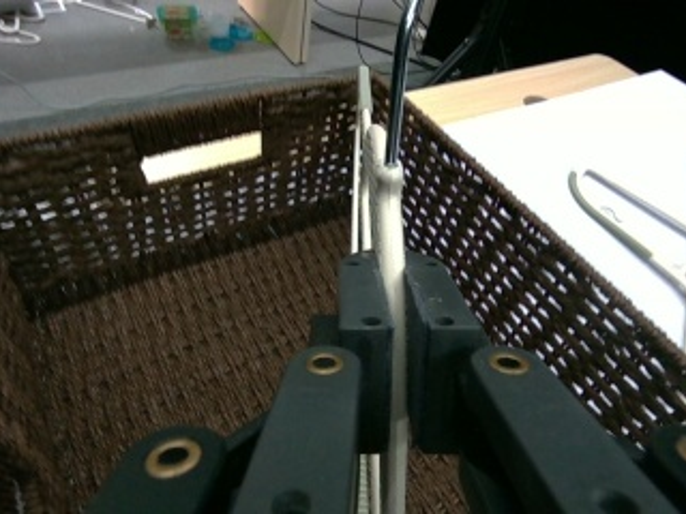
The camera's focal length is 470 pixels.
Prompt: Find the distance between the spot at pixel (380, 367) and the camera. Tell me briefly.
Response: About 8.0 cm.

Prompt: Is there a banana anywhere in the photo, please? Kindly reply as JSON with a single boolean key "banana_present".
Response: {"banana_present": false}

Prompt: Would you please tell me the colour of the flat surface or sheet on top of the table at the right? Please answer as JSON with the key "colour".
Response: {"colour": "white"}

Prompt: Is it the spot at pixel (249, 292) or the spot at pixel (50, 183) that's farther from the camera? Answer in a sentence.
Response: The spot at pixel (249, 292) is further.

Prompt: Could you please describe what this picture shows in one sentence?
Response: A black gripper is holding a hanger with a shiny metal hook over a woven basket, with a table to the right and some cables and other items in the background.

Prompt: Depth to the dark brown wicker basket at pixel (56, 215), please. Tell me briefly.
Response: About 27.3 cm.

Prompt: Is the spot at pixel (260, 318) more in the foreground than the spot at pixel (603, 298)? Write 1 for yes and 0 for no.
Response: 0

